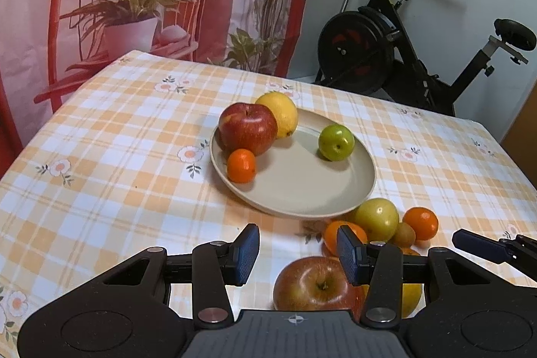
Q1. How far from the camera would you say the exercise bike is?
A: 1350 mm B: 807 mm
A1. A: 1350 mm

Q2. From this photo, how wide is the green fruit at [337, 141]?
A: 79 mm B: 44 mm
A2. B: 44 mm

Q3. Estimate the distance from the camera to the green fruit at [337, 141].
A: 96 mm B: 181 mm C: 341 mm D: 51 mm
A3. C: 341 mm

